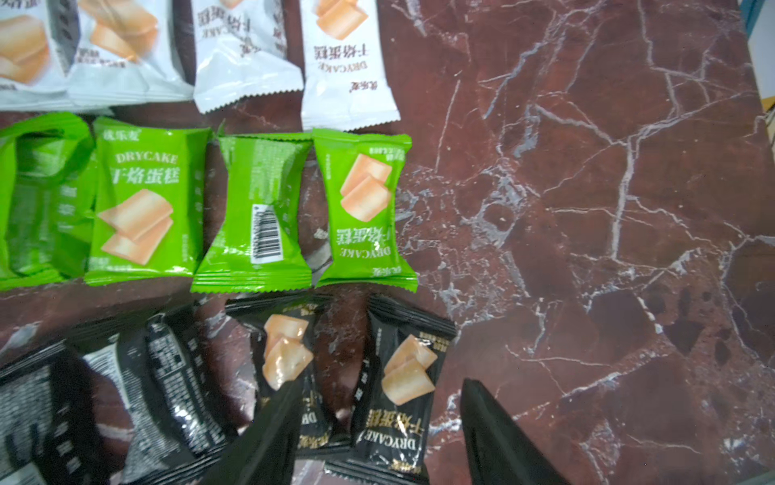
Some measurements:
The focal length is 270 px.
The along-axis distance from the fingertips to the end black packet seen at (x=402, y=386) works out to 0.033 metres.
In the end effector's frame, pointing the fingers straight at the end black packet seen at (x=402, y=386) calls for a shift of 0.011 metres to the right and 0.040 metres down.
